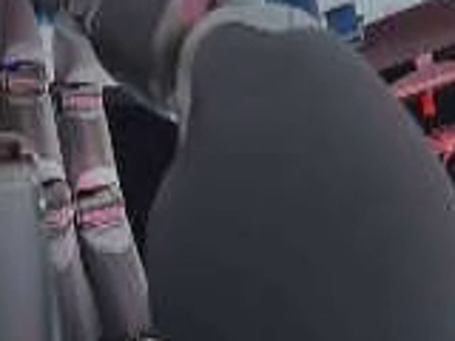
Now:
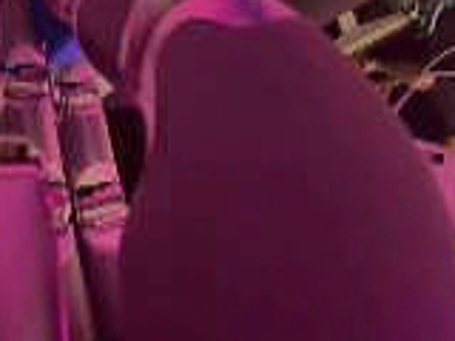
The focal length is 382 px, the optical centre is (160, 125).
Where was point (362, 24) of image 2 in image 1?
[438, 63]
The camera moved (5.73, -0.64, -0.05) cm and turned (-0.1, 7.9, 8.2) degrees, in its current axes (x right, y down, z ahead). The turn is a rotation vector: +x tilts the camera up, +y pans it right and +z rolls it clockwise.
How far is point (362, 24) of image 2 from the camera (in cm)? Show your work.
Same point in image 1: (438, 63)
Lens distortion: too large to triangulate
Depth by eye: about 152.1 cm
